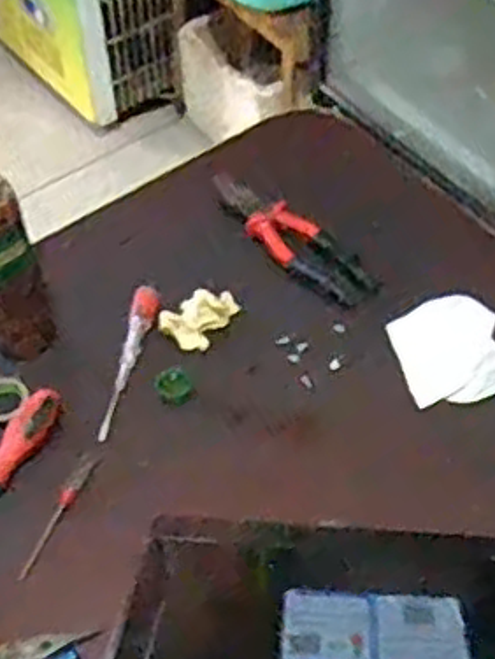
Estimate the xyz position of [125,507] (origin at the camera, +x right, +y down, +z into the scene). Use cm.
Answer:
(-10.5, 15.3, 82.9)

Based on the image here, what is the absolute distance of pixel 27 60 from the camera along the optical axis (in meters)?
2.466

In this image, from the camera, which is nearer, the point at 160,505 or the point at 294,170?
the point at 160,505

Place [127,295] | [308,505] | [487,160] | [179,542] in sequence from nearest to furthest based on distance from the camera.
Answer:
[179,542]
[308,505]
[127,295]
[487,160]

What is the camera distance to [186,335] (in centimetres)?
93.1

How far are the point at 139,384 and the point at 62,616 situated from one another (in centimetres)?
23.4

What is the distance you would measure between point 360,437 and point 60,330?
11.81 inches

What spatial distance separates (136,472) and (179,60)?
1.563 meters

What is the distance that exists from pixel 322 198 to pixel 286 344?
190mm

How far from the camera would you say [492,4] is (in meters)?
1.582

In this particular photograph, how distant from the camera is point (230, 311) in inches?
37.09

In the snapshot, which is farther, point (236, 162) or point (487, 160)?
point (487, 160)

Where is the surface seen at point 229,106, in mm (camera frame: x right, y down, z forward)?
(-39, -455, 2118)

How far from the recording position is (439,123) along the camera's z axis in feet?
5.704

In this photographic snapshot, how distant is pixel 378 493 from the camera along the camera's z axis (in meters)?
0.850

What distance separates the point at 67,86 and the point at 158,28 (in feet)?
0.889

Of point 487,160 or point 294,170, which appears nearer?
point 294,170

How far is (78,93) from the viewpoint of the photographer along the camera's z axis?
7.684 ft

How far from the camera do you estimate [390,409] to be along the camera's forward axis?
879 mm

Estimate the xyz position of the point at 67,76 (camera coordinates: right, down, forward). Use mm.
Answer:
(-409, -566, 2323)

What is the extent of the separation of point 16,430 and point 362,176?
43.7 centimetres

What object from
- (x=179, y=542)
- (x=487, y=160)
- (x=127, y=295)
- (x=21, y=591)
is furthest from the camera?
(x=487, y=160)

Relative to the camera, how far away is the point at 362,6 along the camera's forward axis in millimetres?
1786
